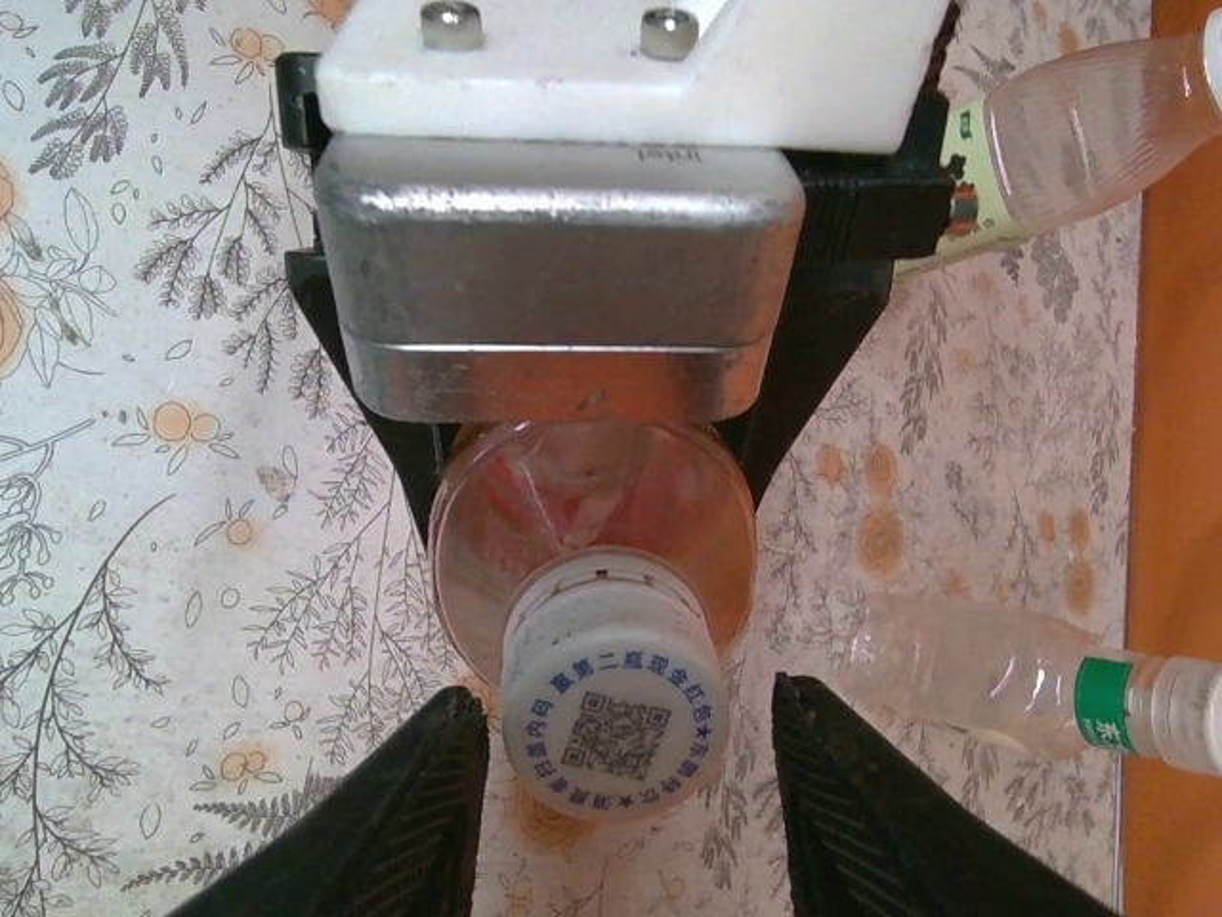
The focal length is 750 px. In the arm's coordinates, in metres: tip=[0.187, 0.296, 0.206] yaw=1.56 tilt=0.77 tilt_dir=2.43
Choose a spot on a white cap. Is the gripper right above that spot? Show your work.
White cap: pixel (615, 709)
Where the gripper would land: (629, 714)
Error right in the image ≈ -0.005 m
Error up in the image ≈ 0.002 m
Image right, in the arm's axes = (cos(yaw), sin(yaw)) = (cos(1.56), sin(1.56)) = (0.011, 1.000)
Image up, in the arm's axes = (-sin(yaw), cos(yaw)) = (-1.000, 0.011)
Move = error right * image right + error up * image up = -0.005 * (0.011, 1.000) + 0.002 * (-1.000, 0.011) = (-0.002, -0.005) m
Goal = tip + move = (0.187, 0.296) + (-0.002, -0.005) = (0.185, 0.291) m
Distance to move = sqrt((-0.002)^2 + (-0.005)^2) = 0.005 m
Lined up (within 0.02 m)? 0.005 < 0.02, so yes
